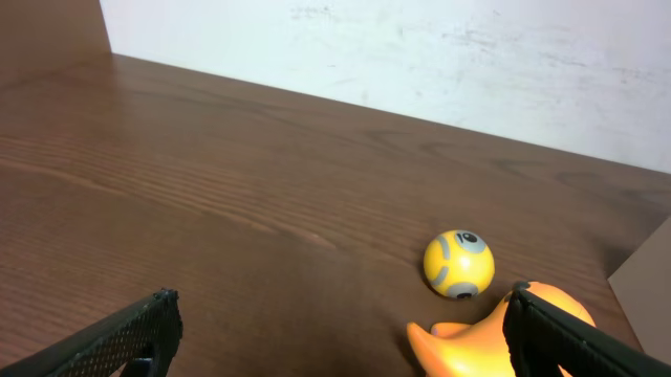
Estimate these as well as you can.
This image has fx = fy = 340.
[request] Give me the width of the yellow ball at pixel 457,256, please. Use a full sentence.
[reply] A grasp on the yellow ball at pixel 457,256 requires a jaw opening of about 5.6 cm.
[request] From this vantage point, how far off is the orange-yellow toy at pixel 464,350? Use a full sentence.
[reply] From the viewpoint of this photo, the orange-yellow toy at pixel 464,350 is 20.2 cm away.
[request] How far away from the viewer does the yellow ball at pixel 457,256 sit? Use a full sentence.
[reply] The yellow ball at pixel 457,256 lies at roughly 27.3 cm from the camera.
[request] From the orange-yellow toy at pixel 464,350, how far is the yellow ball at pixel 457,256? Use a full sentence.
[reply] Between the orange-yellow toy at pixel 464,350 and the yellow ball at pixel 457,256, the distance is 8.5 cm.
